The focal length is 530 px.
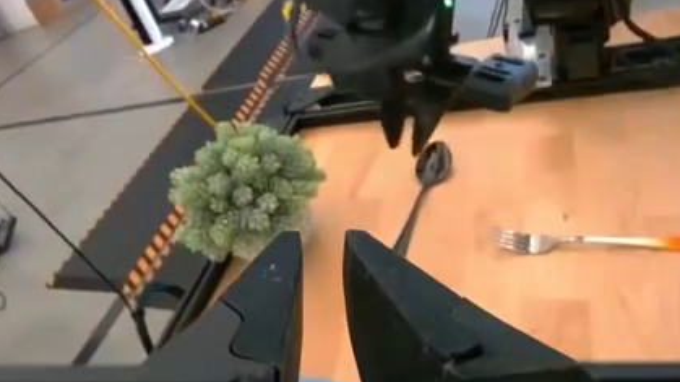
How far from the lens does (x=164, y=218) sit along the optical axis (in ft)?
7.059

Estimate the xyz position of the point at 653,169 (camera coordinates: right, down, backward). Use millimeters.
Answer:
(280, -20, -503)

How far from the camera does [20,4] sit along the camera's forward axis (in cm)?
517.4

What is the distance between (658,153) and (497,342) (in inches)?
20.95

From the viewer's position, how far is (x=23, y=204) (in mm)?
2699

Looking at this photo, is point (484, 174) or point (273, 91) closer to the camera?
point (484, 174)

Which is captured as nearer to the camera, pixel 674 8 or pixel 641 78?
pixel 641 78

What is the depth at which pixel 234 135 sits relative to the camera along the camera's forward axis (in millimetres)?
504

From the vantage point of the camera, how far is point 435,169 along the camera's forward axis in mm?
586

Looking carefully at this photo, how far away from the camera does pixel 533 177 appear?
0.541 metres

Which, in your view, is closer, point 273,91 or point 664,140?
point 664,140

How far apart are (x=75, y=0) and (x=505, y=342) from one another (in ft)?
21.713

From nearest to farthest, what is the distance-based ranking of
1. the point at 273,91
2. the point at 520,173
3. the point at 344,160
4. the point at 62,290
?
the point at 520,173 < the point at 344,160 < the point at 62,290 < the point at 273,91

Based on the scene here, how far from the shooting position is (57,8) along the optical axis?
5.343 m

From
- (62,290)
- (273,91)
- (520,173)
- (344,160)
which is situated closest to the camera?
(520,173)

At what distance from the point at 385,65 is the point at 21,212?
2901mm

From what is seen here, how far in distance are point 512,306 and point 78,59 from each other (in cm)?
488.1

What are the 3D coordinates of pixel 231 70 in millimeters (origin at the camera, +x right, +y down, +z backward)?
(-667, -733, -3126)

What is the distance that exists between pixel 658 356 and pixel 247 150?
0.349 meters

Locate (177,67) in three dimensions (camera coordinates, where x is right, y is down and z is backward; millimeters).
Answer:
(-1121, -850, -3490)

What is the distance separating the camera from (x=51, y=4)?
528.7 cm

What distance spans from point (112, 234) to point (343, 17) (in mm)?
2138

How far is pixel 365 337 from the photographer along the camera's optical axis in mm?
96
